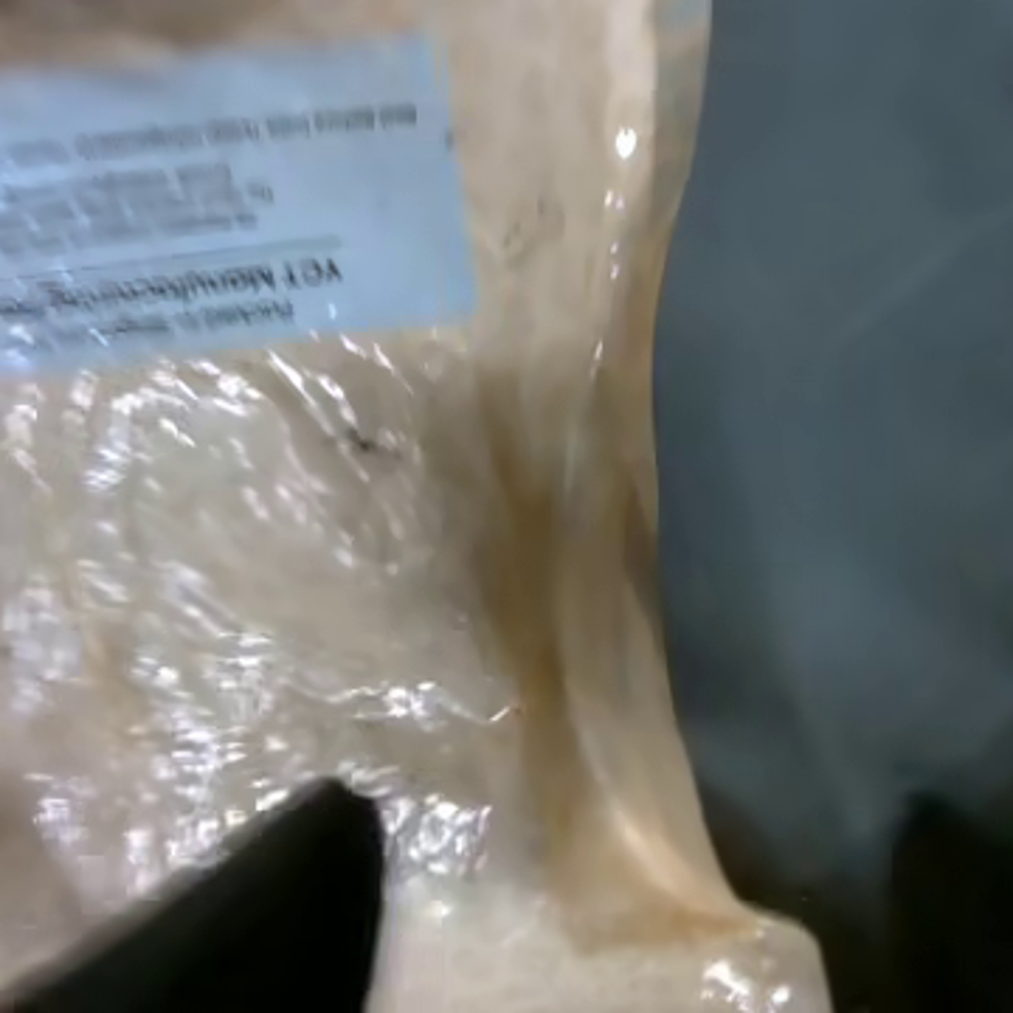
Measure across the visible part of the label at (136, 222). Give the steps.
Actual size ~ 4.4 cm
Edge pixels: (118, 72), (153, 354)
Apparent size = sqrt((153 - 118)**2 + (354 - 72)**2) = 284 px
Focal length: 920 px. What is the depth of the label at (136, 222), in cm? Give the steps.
Distance = focal length * actual size / apparent size = 920 * 4.4 / 284 = 14.3 cm
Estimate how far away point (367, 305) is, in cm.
15.7
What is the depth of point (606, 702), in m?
0.17
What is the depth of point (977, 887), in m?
0.07
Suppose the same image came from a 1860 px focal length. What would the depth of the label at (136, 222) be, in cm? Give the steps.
Distance = focal length * actual size / apparent size = 1860 * 4.4 / 284 = 28.8 cm
